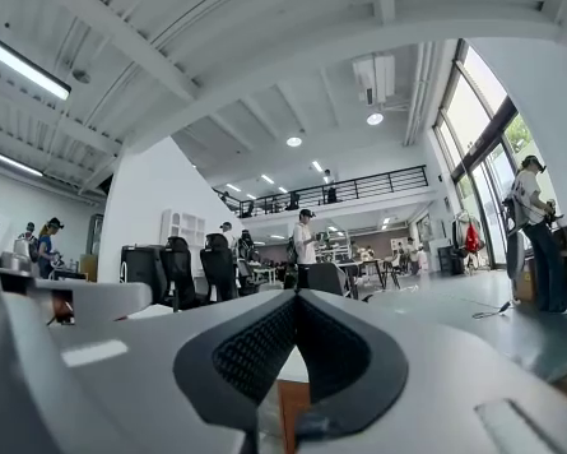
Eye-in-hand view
Of the two, pixel (x=204, y=209) and pixel (x=278, y=156), which one is farther back? Of pixel (x=204, y=209) and pixel (x=278, y=156), the camera is farther from pixel (x=278, y=156).
Of the two, pixel (x=354, y=139) and pixel (x=260, y=80), which one is farther back? Of pixel (x=354, y=139) and pixel (x=260, y=80), the camera is farther from pixel (x=354, y=139).
Of the two, pixel (x=311, y=262) and pixel (x=440, y=125), which one is farther back? Of pixel (x=311, y=262) and pixel (x=440, y=125), the camera is farther from pixel (x=440, y=125).
Camera-to-pixel (x=189, y=130) range? Report lengths in m. A rough figure will do. The estimated depth of pixel (x=189, y=130) from the camera is 6.6m.
Estimate how far pixel (x=311, y=262) lies from pixel (x=260, y=80) in the physical scene. Report lengths in m. A rough figure will do. Taking depth into account, pixel (x=260, y=80) and pixel (x=311, y=262) are 2.4m apart.
